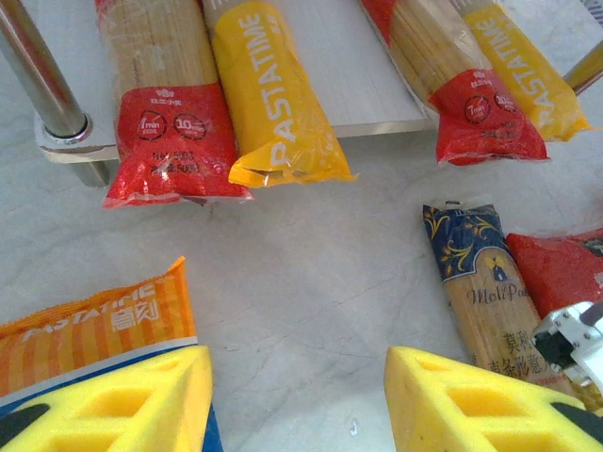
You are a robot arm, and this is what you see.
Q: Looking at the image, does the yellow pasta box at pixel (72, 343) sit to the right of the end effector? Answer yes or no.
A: No.
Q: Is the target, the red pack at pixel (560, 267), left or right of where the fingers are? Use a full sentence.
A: To center on the red pack at pixel (560, 267), the arm must translate right.
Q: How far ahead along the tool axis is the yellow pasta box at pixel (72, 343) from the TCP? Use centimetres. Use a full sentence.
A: The forward offset of the yellow pasta box at pixel (72, 343) from the gripper's fingertips along the gripper's axis is 9 centimetres.
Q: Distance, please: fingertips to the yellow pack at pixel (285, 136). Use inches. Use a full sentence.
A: Distance from the claw tips to the yellow pack at pixel (285, 136) is estimated at 7 inches.
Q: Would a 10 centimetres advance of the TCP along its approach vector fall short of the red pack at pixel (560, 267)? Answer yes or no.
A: Yes.
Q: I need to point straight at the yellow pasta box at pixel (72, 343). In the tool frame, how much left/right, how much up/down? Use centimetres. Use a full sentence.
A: To line the gripper up with the yellow pasta box at pixel (72, 343) in its own frame, it should move 13 centimetres left and 8 centimetres down.
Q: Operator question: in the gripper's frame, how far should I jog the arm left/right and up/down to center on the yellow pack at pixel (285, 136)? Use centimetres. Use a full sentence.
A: The in-plane displacement from the gripper axis to the yellow pack at pixel (285, 136) amounts to 1 centimetre left and 2 centimetres up.
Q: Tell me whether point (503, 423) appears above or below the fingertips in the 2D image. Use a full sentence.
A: Point (503, 423) appears below the fingertips in the 2D image.
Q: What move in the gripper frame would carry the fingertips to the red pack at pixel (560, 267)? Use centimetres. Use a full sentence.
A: In the end effector's own frame, reaching the red pack at pixel (560, 267) takes a move of 22 centimetres right, 10 centimetres down and 20 centimetres forward.
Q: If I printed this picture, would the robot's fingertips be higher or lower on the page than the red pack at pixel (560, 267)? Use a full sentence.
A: In the picture, the robot's fingertips appear lower than the red pack at pixel (560, 267).
